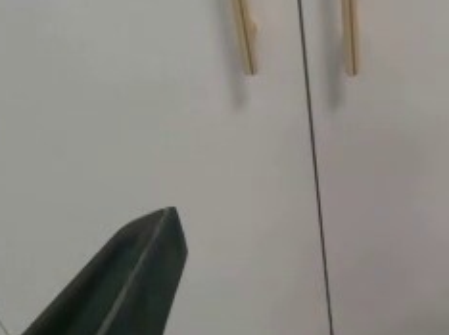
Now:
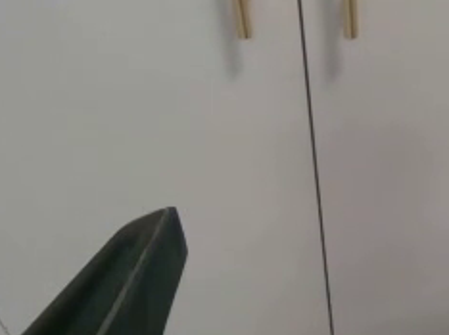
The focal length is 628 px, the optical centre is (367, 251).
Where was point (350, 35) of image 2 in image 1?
[352, 71]
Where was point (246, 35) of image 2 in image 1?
[251, 69]
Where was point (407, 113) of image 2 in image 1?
[406, 140]
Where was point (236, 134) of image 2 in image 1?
[241, 159]
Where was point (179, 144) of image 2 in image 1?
[185, 168]
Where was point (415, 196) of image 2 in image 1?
[414, 217]
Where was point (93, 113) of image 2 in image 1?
[101, 139]
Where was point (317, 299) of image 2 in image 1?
[318, 315]
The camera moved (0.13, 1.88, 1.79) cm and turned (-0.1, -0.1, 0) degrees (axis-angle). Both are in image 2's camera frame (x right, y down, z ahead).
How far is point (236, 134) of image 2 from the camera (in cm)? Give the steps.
In image 1: (241, 159)
Lens distortion: small
Without the rotation = (241, 159) rotated by (0.1, 0.1, 0) degrees = (242, 158)
Shift in y = 158 - 134 = 24 px
Pixels from centre = 158 - 251 = -93 px
Depth = (focal length · move down - pixels from centre · move ahead) / shift = (628 · 1.88 - (-93) · 1.79) / 24 = (1180.64 - (-166.47)) / 24 = 1347.11 / 24 = 56.1 cm
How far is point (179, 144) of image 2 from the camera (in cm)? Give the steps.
In image 1: (185, 168)
Lens distortion: small
Without the rotation = (185, 168) rotated by (0.1, 0.1, 0) degrees = (186, 167)
Shift in y = 167 - 144 = 23 px
Pixels from centre = 167 - 251 = -84 px
Depth = (focal length · move down - pixels from centre · move ahead) / shift = (628 · 1.88 - (-84) · 1.79) / 23 = (1180.64 - (-150.36)) / 23 = 1331 / 23 = 57.9 cm
